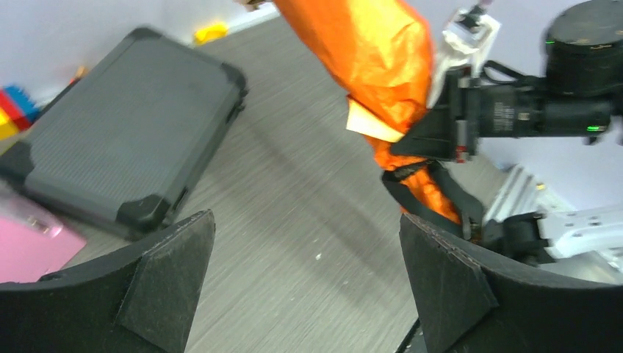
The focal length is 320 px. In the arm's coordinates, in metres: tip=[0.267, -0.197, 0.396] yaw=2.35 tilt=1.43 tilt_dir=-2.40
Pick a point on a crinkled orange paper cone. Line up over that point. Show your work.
Crinkled orange paper cone: at (366, 36)
Spot straight below the gripper: (243, 322)
Offset right in the picture ≈ 0.078 m
Offset up in the picture ≈ 0.237 m
Picture right, in the arm's axes = (cos(yaw), sin(yaw)) = (cos(2.35), sin(2.35)) = (-0.703, 0.711)
Picture up, in the arm's axes = (-sin(yaw), cos(yaw)) = (-0.711, -0.703)
Move = offset right × picture right + offset up × picture up = 0.078 × (-0.703, 0.711) + 0.237 × (-0.711, -0.703) = (-0.223, -0.111) m
Goal = tip + move = (0.267, -0.197) + (-0.223, -0.111) = (0.044, -0.308) m
Length of the move = √((-0.223)² + (-0.111)²) = 0.249 m
Lined up already (within 0.02 m)? 0.249 ≥ 0.02, so no
